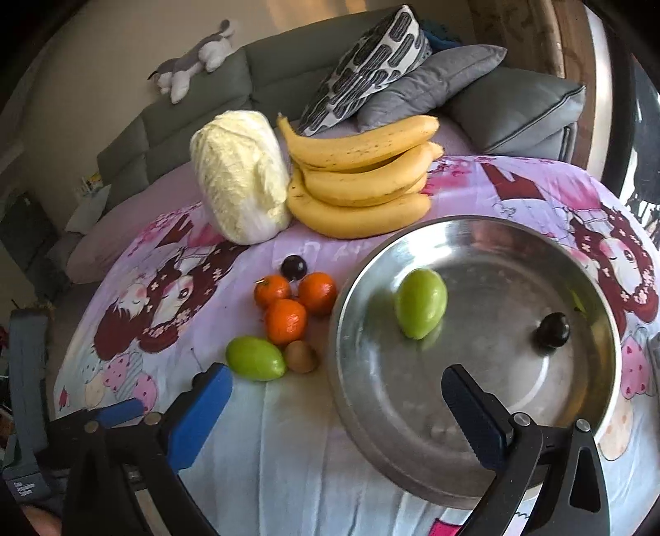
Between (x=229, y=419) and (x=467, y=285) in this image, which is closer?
(x=229, y=419)

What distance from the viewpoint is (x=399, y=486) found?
0.103 metres

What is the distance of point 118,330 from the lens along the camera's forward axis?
29.1 cm

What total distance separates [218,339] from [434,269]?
0.737 ft

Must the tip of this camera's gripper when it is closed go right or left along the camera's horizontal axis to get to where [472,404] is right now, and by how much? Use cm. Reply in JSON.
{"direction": "right", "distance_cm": 5.0}

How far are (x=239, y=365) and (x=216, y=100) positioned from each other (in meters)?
1.280

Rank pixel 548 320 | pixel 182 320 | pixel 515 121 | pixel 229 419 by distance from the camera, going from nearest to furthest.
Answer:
pixel 548 320 → pixel 229 419 → pixel 182 320 → pixel 515 121

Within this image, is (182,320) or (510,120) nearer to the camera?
(182,320)

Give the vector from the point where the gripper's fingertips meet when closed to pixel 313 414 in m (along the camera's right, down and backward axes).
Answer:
(-0.016, 0.054, -0.040)

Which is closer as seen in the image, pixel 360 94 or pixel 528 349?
pixel 528 349

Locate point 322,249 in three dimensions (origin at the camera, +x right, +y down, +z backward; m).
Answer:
(-0.013, -0.046, -0.280)

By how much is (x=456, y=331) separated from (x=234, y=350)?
0.589 feet

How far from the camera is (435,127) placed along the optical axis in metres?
0.235

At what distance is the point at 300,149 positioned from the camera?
0.794 feet

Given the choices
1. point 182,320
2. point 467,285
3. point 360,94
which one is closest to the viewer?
point 467,285

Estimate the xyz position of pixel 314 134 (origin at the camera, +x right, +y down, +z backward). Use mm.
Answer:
(-48, -383, -535)

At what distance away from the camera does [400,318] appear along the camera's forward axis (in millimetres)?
183

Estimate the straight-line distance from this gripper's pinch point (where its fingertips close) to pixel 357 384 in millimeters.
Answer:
44

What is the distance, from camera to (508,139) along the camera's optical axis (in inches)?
12.72

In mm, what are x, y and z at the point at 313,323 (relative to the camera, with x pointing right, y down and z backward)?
(-19, 29, -221)

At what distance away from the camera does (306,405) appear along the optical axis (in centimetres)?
17.5

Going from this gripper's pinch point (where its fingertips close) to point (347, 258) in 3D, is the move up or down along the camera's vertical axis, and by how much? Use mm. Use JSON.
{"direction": "up", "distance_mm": 70}

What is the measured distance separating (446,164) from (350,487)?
433mm

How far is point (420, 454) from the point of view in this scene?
131 mm

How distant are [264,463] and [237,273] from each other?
0.215 m

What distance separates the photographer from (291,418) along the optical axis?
0.171 m

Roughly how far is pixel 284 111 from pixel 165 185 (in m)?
0.607
